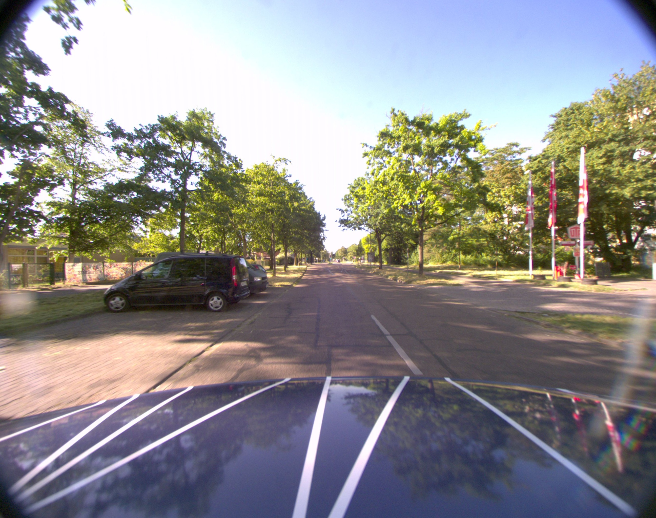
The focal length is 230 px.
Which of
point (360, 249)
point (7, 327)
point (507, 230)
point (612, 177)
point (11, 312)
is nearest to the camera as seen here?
point (7, 327)

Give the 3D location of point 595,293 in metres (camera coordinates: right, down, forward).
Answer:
(12.37, 1.47, 10.69)

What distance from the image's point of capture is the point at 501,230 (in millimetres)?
32005

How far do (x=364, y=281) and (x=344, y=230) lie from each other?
1535 centimetres

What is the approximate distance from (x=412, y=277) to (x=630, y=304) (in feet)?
44.0

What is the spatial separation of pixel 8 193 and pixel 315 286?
20044 mm

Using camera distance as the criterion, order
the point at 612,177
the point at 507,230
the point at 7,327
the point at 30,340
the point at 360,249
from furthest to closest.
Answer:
the point at 360,249 → the point at 507,230 → the point at 612,177 → the point at 7,327 → the point at 30,340

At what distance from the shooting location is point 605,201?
1324cm

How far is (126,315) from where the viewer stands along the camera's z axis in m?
7.22

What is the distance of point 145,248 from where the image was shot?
30.2 meters

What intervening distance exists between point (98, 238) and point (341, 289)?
18.2 metres

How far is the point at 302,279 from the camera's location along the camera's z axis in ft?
68.0

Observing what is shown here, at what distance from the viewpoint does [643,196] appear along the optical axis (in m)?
12.1

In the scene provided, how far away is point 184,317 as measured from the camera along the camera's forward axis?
23.1 ft

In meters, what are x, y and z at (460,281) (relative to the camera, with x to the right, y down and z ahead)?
(9.95, 1.52, 17.45)

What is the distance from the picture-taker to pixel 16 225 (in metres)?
13.6

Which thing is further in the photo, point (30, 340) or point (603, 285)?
point (603, 285)

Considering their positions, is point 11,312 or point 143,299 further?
point 11,312

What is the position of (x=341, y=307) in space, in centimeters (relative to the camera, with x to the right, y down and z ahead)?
(43, 170, 842)

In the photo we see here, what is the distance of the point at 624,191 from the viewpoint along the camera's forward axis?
1279cm

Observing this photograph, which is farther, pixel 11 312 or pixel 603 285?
pixel 603 285

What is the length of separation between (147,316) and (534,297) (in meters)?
15.5

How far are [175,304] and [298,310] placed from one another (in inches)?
147
